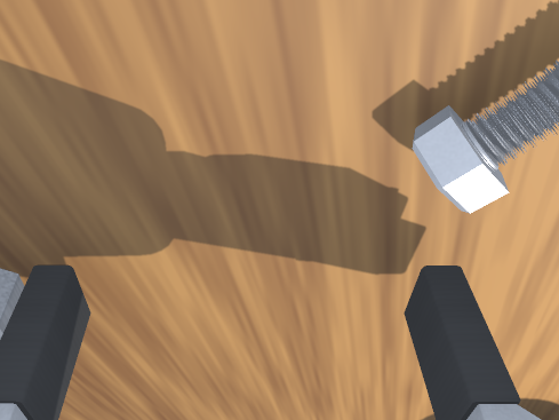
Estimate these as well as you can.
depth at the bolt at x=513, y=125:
8.7 cm
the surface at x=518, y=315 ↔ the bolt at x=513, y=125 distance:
10.1 cm
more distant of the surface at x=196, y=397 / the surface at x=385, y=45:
the surface at x=196, y=397
